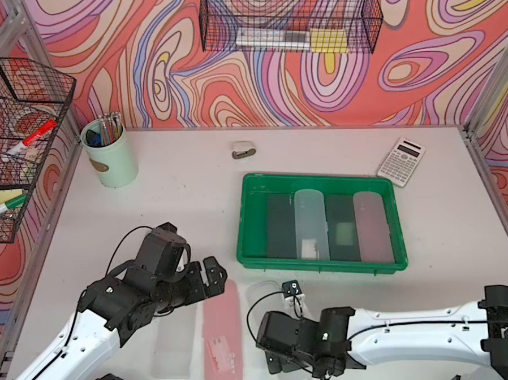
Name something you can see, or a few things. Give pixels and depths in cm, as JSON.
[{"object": "dark green translucent pencil case", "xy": [340, 207], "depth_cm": 102.6}, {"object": "green plastic storage tray", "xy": [302, 222], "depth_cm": 102.2}, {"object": "frosted white pencil case", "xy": [311, 223], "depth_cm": 101.5}, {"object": "grey-pink translucent pencil case", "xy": [377, 245], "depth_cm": 96.6}, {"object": "white scientific calculator", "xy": [399, 167], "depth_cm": 112.0}, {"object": "green pen cup", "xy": [106, 140], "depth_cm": 102.6}]
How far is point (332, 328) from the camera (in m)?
0.597
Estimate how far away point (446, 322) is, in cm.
48.8
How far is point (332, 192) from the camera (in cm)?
105.9
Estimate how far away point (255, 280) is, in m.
0.926
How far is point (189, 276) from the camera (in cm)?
70.8
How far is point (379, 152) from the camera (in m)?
1.167
